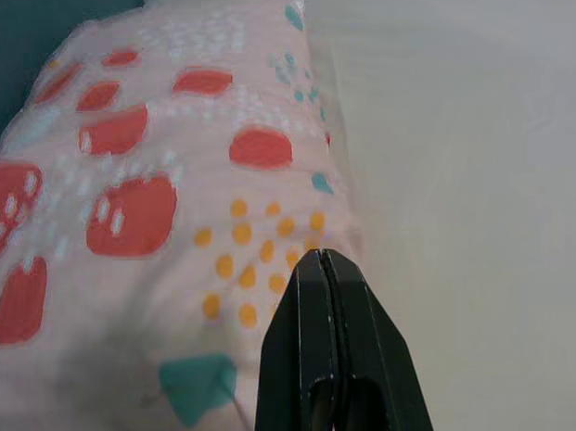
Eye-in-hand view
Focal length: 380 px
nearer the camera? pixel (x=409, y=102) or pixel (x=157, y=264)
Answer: pixel (x=157, y=264)
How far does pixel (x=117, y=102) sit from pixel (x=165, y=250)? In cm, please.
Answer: 17.3
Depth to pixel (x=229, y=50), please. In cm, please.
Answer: 40.7
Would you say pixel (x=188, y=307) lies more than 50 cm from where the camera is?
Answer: no
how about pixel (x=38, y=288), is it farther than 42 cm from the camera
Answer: no
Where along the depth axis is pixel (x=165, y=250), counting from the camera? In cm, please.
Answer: 25.6
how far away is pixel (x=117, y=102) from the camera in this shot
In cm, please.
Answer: 34.8
